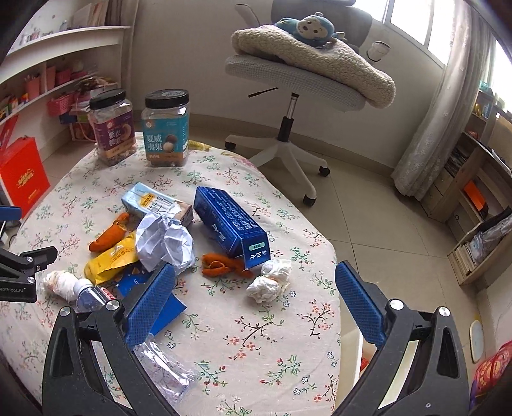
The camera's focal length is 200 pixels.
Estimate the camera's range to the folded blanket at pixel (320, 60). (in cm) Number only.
41.7
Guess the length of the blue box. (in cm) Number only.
14.3
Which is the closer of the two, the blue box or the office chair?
blue box
